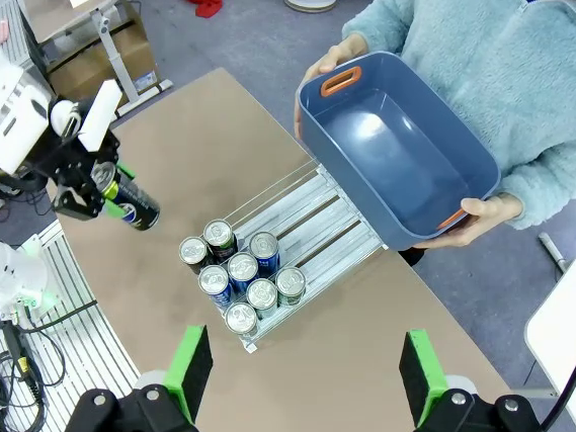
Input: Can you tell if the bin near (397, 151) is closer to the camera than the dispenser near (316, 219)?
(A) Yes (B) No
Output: A
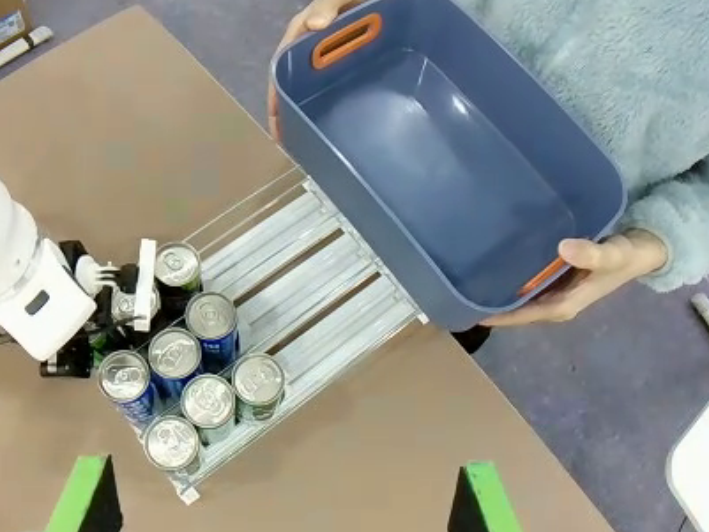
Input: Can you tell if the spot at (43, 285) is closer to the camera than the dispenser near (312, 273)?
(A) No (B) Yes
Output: B
